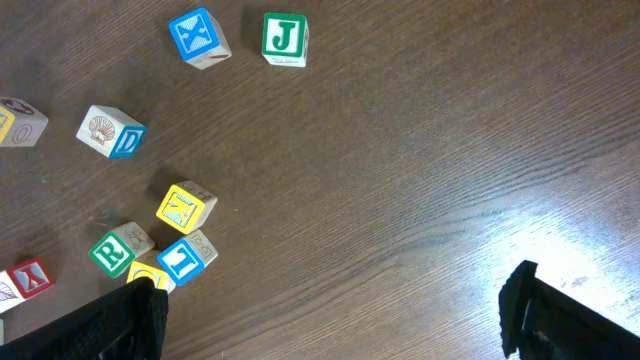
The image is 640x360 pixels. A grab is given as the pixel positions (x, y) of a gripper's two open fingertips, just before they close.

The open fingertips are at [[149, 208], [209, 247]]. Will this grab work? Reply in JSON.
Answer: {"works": false, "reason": "blocked"}

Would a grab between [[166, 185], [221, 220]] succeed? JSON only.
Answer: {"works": true}

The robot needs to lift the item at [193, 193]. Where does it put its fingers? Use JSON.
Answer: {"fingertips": [[167, 187], [219, 220]]}

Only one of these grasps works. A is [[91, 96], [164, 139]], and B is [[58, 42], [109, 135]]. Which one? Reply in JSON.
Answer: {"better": "A", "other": "finger_hits_object"}

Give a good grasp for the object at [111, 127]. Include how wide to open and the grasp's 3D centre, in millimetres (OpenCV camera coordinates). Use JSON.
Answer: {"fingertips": [[97, 85], [144, 177]], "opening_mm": 86, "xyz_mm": [-166, -40, 274]}

